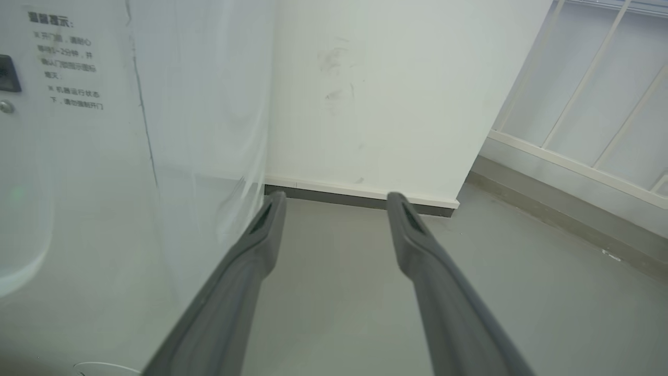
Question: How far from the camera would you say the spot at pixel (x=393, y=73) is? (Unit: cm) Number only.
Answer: 73.0

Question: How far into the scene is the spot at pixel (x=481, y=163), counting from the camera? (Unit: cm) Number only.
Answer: 137.1

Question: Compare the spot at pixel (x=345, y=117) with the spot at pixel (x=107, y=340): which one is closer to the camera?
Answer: spot at pixel (x=107, y=340)

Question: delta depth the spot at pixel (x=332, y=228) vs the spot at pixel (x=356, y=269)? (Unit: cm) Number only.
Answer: 12.5

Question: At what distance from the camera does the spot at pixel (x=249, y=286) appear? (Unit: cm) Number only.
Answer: 7.6

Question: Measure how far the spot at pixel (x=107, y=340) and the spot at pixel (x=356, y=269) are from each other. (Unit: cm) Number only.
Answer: 52.2

